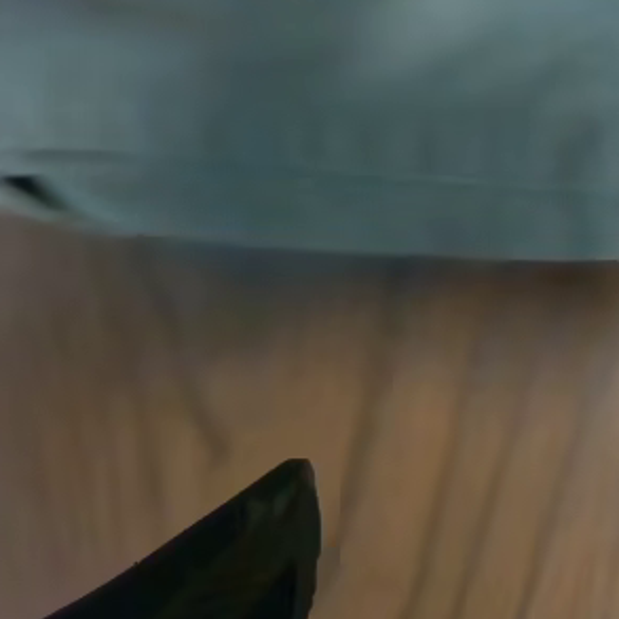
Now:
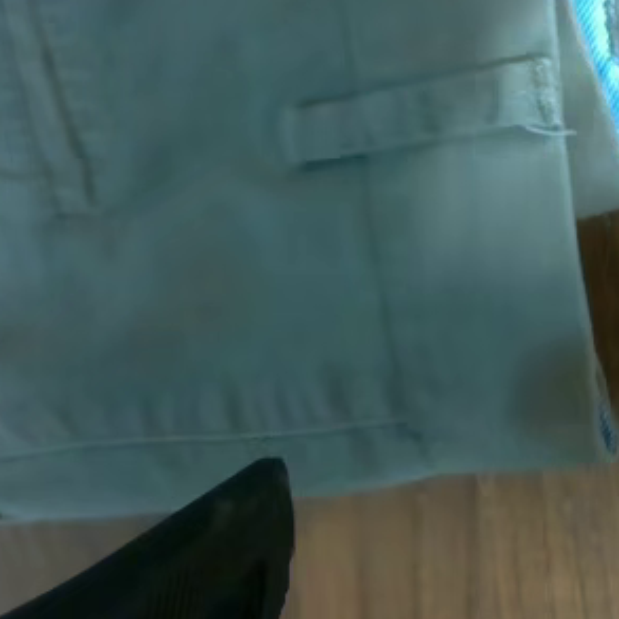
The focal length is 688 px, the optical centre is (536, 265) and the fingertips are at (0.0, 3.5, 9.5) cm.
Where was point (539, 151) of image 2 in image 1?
out of view
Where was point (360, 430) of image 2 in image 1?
[577, 193]
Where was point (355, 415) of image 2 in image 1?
[582, 176]
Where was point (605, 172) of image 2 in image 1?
out of view
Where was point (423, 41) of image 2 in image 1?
out of view
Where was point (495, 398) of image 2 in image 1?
out of view
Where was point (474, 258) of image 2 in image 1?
out of view
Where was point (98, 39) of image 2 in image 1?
out of view
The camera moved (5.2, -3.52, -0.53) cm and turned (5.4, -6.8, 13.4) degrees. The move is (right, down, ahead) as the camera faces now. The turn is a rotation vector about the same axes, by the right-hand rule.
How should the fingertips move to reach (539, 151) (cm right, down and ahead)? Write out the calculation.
In image 1: out of view, so can't triangulate
Depth by eye ≈ 10.7 cm
Right of the camera = (x - centre x) × depth / focal length = (539 - 536) × 10.7 / 688 = 0.0 cm
Down from the camera = (y - centre y) × depth / focal length = (151 - 265) × 10.7 / 688 = -1.8 cm
From the fingertips = (right, down, depth) - fingertips = (0.0, -1.8, 10.7) - (0.0, 3.5, 9.5) = (0.0, -5.3, 1.2) cm
If I closed now, would that point be between the fingertips? no
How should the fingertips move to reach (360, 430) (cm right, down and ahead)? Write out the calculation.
In image 1: (577, 193)
Lens distortion: small
Corrected for the turn = (577, 193) rotated by (-5.4, 6.8, -13.4) degrees = (648, 240)
Parallax in x = 648 - 360 = 288 px
Pixels from centre = 648 - 536 = 112 px
Depth = (focal length × move right - pixels from centre × move ahead) / parallax = (688 × 5.2 - 112 × (-0.53)) / 288 = (3577.6 - (-59.36)) / 288 = 3636.96 / 288 = 12.6 cm
Right of the camera = (x - centre x) × depth / focal length = (360 - 536) × 12.6 / 688 = -3.2 cm
Down from the camera = (y - centre y) × depth / focal length = (430 - 265) × 12.6 / 688 = 3.0 cm
From the fingertips = (right, down, depth) - fingertips = (-3.2, 3.0, 12.6) - (0.0, 3.5, 9.5) = (-3.2, -0.5, 3.1) cm
If I closed now, would that point be between the fingertips? no
